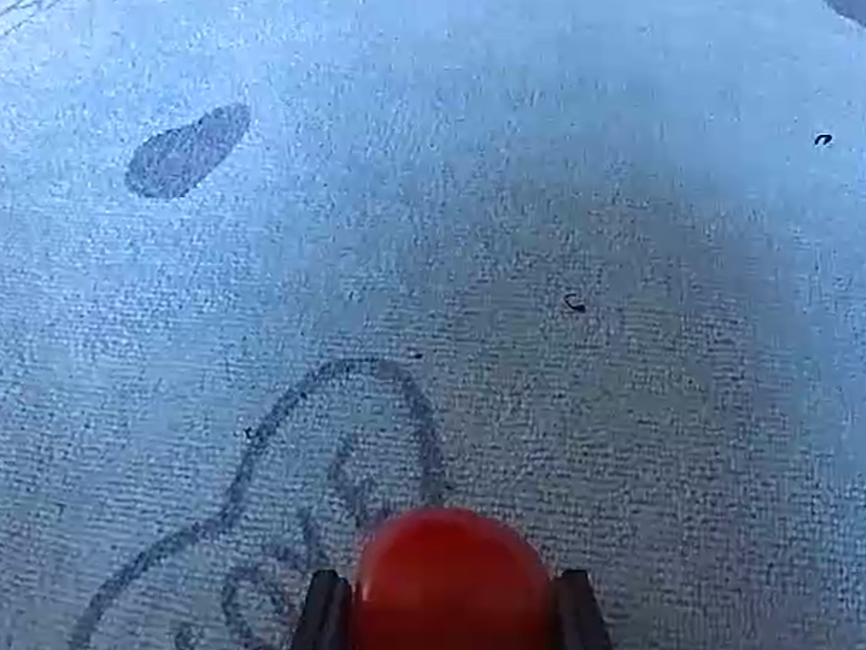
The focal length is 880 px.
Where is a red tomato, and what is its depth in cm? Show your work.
Pixel: (453, 609)
Opposite edges: (351, 610), (554, 610)
Apparent span = 554 - 351 = 203 px
Real span ≈ 2.7 cm
Depth = focal length × real span / apparent span = 880 × 2.7 / 203 = 11.7 cm
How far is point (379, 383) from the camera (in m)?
0.161
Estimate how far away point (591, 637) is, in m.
0.103
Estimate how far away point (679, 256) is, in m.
0.168
